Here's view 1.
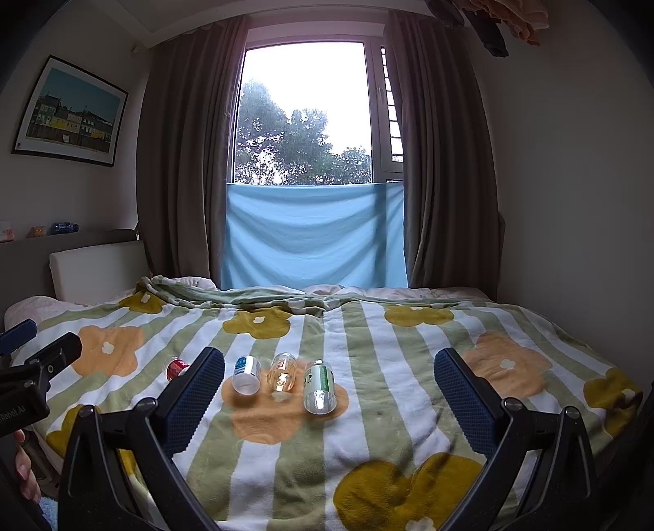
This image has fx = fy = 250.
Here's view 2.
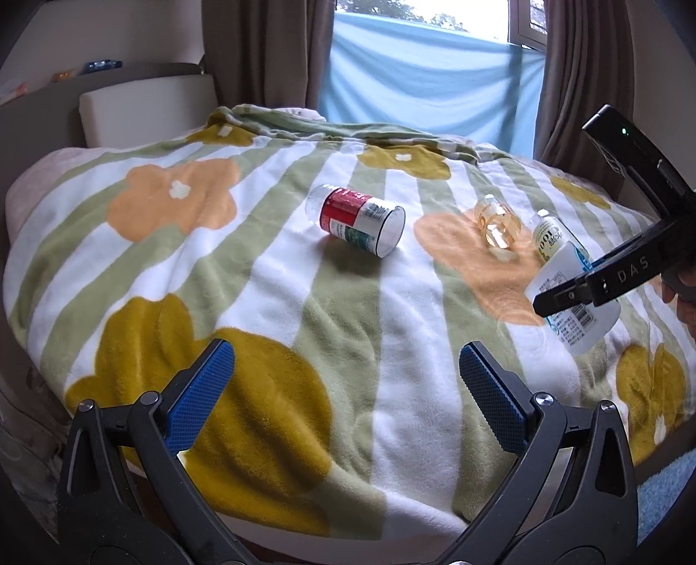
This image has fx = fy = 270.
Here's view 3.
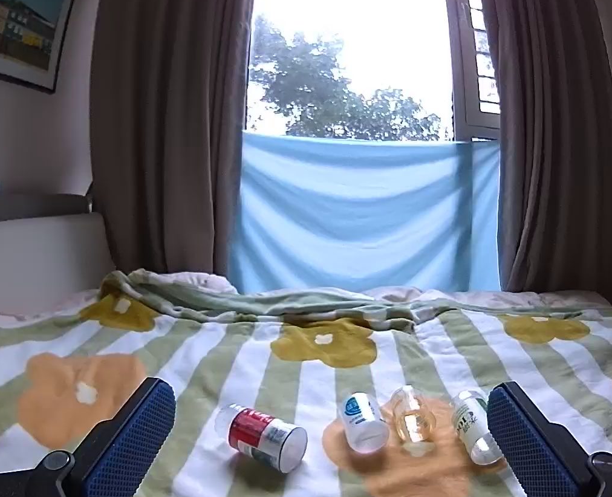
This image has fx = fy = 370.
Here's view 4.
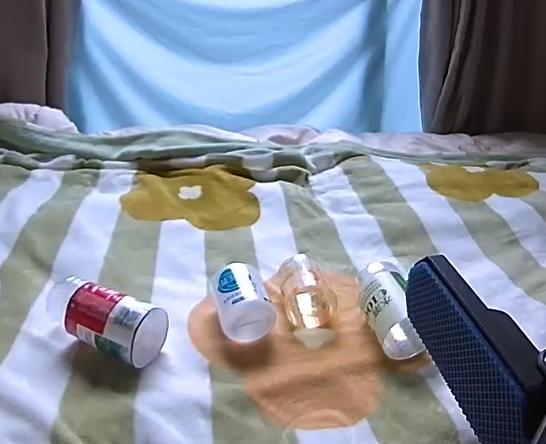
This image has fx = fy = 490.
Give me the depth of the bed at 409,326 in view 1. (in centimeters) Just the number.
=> 74.9
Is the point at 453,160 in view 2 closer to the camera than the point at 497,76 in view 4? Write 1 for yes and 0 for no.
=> 1
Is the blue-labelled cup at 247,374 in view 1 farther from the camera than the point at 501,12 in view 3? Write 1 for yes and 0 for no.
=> 0
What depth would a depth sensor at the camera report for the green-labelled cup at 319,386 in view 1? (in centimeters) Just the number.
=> 43.0
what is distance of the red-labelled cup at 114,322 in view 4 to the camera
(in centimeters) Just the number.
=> 45.5
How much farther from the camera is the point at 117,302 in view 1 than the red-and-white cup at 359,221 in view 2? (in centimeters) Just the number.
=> 45.3
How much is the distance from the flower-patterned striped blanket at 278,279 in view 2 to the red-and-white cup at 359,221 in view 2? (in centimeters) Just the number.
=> 11.3
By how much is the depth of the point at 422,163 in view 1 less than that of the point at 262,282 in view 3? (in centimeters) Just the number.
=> 30.8
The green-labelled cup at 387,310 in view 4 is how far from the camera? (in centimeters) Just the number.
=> 50.2
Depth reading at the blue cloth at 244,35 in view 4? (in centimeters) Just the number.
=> 134.8
